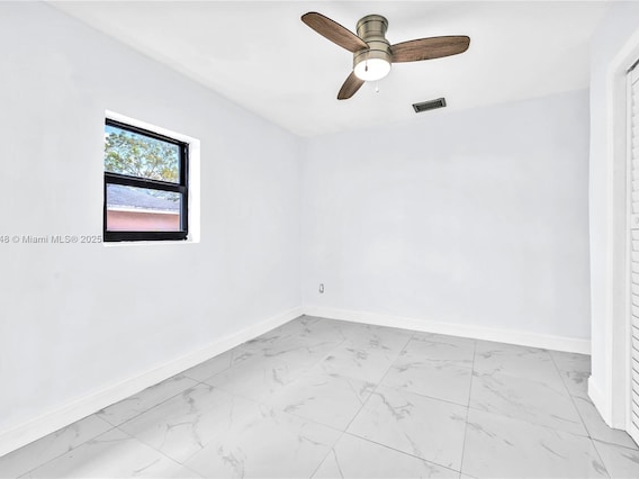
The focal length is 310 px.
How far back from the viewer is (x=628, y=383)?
1695 mm

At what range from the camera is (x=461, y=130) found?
3334 millimetres

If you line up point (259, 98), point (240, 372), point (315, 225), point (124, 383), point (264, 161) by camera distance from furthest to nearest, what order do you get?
point (315, 225) → point (264, 161) → point (259, 98) → point (240, 372) → point (124, 383)

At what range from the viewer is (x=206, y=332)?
2756 millimetres

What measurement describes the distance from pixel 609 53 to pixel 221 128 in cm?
285

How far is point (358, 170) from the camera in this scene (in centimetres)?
389

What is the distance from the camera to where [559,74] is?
2574mm

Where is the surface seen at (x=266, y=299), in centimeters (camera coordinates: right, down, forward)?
(-62, 69, 354)

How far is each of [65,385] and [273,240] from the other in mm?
2278

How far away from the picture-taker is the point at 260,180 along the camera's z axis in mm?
3443

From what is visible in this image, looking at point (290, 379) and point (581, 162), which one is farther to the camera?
point (581, 162)

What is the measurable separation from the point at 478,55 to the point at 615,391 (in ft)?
7.69

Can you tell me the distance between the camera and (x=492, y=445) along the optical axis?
1.64 meters

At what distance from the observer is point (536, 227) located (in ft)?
9.93

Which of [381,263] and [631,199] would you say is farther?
[381,263]

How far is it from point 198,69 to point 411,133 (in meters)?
2.33

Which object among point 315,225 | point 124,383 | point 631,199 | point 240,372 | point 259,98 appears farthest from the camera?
point 315,225

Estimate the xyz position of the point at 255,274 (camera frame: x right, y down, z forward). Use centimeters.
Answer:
(-70, 39, 338)

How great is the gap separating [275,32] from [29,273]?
2.05m

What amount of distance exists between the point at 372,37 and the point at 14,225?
2.28 m

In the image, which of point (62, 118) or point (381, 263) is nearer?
point (62, 118)

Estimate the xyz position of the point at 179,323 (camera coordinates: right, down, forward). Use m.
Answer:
(-1.15, 0.69, 2.52)

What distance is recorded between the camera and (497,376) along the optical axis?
7.99 feet
